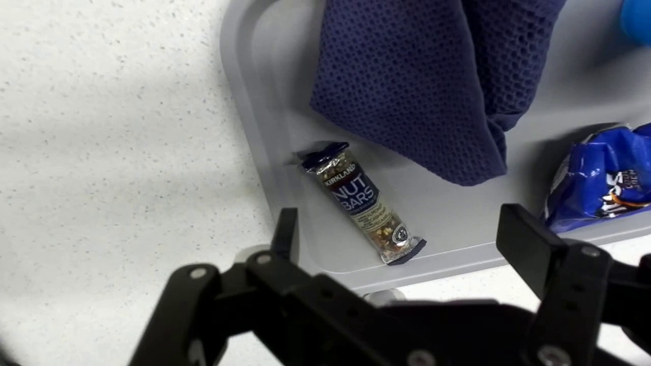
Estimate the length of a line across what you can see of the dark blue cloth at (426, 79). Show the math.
Actual size: about 13.5 cm
Edges: (318, 63), (534, 96)
Apparent size = sqrt((534 - 318)^2 + (96 - 63)^2) = 219 px
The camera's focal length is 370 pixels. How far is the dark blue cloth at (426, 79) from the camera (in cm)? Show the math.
Distance = focal length * actual size / apparent size = 370 * 13.5 / 219 = 22.8 cm
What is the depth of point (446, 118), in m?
0.240
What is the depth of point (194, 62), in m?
0.278
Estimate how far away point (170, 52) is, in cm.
27.4
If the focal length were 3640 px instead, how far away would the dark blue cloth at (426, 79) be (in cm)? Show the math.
Distance = focal length * actual size / apparent size = 3640 * 13.5 / 219 = 224.4 cm
